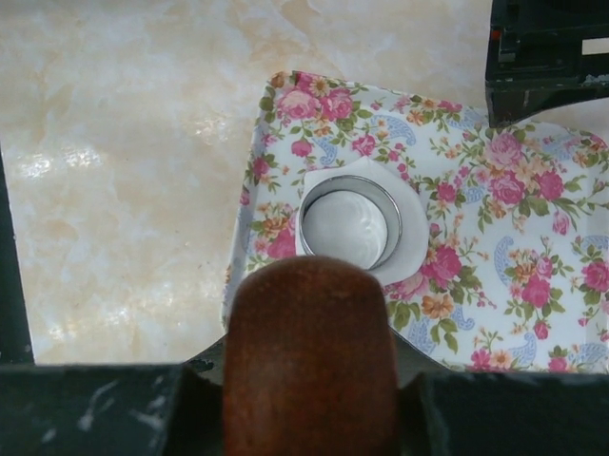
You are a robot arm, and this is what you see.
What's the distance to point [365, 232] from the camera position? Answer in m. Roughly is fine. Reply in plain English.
The range from the camera to point [365, 232] is 0.31m.
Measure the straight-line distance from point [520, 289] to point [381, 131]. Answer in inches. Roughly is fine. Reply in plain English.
The vector from point [520, 289] to point [381, 131] has a length of 7in.
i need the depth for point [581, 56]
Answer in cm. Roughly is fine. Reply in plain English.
Point [581, 56] lies at roughly 23cm from the camera.
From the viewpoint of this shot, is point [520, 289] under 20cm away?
Nope
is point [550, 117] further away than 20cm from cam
Yep
